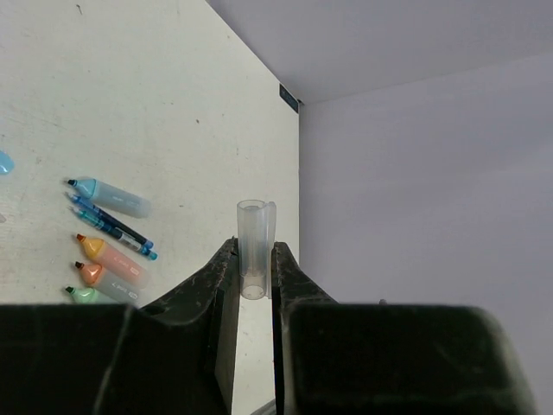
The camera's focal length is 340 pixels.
Looking at this photo, what's the depth of pixel 182,73 (meters)?
=> approximately 0.507 m
Estimate depth: pixel 158,111. In meters, please.
=> approximately 0.459 m
does pixel 187,317 sit further than 0.1 m away from the lens
=> no
How far into the scene is pixel 474,220, counting from the camera (meters)?
=> approximately 0.709 m
How far into the scene is pixel 465,245, counting from the camera (meters)?
=> approximately 0.712 m
I need to know: is pixel 506,372 over 0.012 m from the camera?
=> yes
need distance pixel 506,372 to pixel 465,245
In meters, please.
=> approximately 0.788 m
the depth at pixel 262,114 (meters)?
=> approximately 0.718 m
